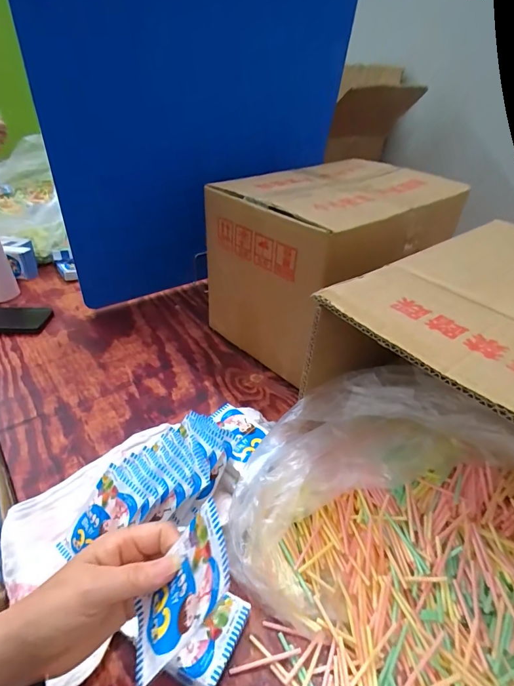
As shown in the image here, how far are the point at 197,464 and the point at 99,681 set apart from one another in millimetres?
195

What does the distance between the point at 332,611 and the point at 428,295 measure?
12.30 inches

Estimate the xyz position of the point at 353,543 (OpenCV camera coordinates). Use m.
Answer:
(0.101, 0.211, 0.387)

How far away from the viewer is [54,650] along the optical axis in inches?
9.13

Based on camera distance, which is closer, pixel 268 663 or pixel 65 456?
pixel 268 663

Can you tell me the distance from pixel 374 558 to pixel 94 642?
25.8cm

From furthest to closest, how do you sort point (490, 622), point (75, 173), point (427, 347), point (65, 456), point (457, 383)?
point (75, 173) > point (65, 456) > point (490, 622) > point (427, 347) > point (457, 383)

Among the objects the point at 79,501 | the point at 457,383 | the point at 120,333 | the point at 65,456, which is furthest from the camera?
the point at 120,333

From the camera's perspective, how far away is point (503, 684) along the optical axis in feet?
0.950

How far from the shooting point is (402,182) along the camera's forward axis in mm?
669

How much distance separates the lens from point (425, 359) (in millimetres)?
271

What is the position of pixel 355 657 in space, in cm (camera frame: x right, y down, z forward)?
(8.8, 27.9, 32.5)

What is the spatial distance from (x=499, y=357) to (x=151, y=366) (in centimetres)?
51.1

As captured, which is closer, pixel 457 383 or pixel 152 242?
pixel 457 383

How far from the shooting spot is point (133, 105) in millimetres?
319

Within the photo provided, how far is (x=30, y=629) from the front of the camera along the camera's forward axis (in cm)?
23.2

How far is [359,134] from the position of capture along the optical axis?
1059 mm

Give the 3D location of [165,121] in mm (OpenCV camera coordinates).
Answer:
(-91, -221, 375)

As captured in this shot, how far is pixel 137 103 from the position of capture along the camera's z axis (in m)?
0.313

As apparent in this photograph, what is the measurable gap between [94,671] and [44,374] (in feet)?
1.393

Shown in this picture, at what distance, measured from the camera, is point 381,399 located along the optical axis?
1.332 ft

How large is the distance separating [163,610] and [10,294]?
0.748 m
